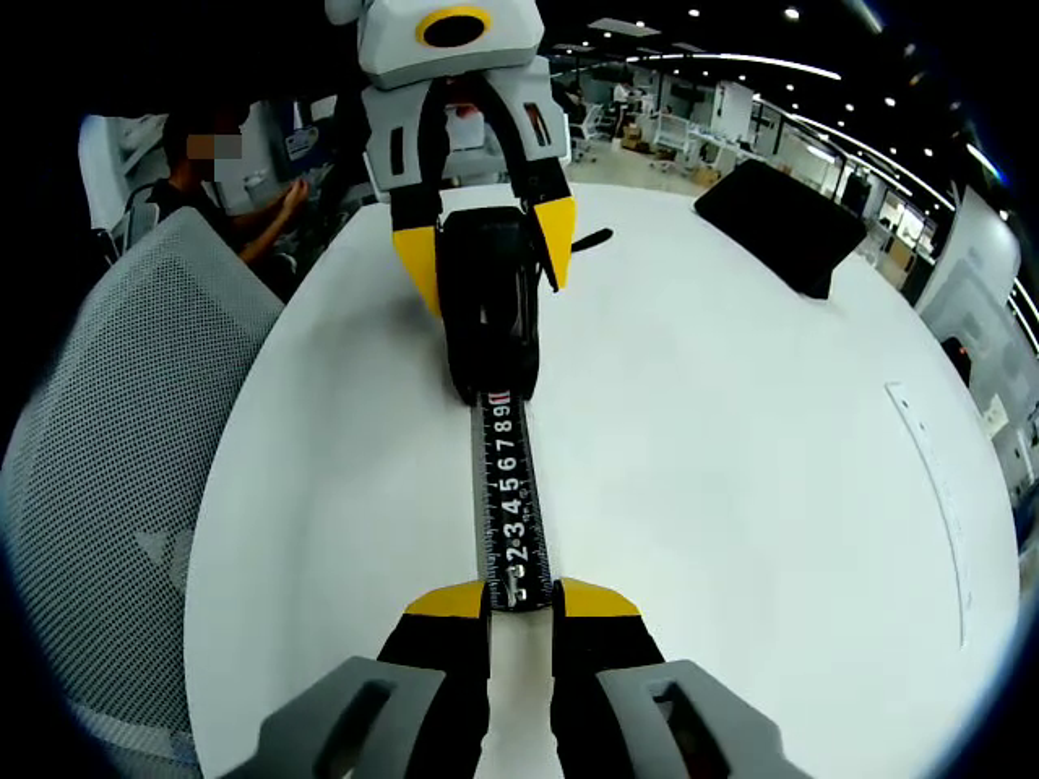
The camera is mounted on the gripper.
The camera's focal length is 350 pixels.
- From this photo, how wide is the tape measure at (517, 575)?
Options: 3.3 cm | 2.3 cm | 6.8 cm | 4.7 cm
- 2.3 cm
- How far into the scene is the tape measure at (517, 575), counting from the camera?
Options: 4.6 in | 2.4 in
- 4.6 in
